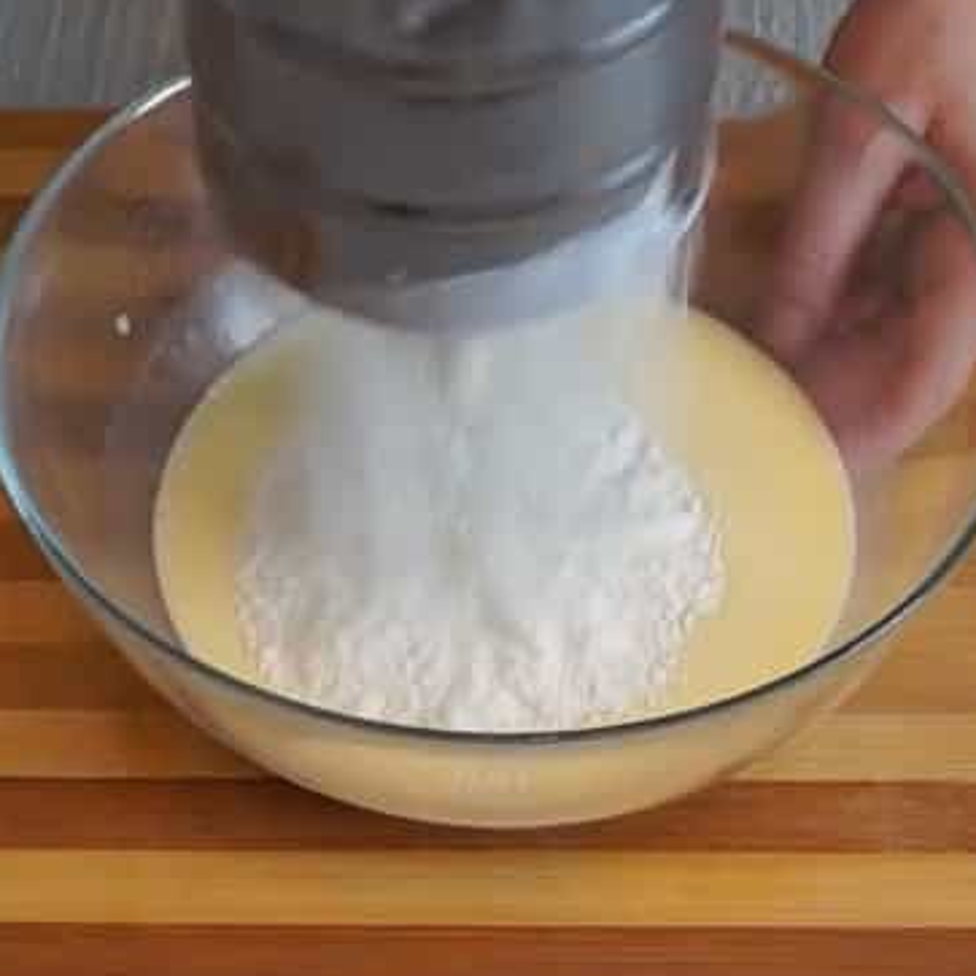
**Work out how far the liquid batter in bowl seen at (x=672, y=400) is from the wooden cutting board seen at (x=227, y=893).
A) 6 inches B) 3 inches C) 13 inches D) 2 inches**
A

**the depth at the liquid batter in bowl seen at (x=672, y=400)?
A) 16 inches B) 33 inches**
B

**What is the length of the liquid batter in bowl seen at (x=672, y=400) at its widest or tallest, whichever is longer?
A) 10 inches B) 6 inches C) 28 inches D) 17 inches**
B

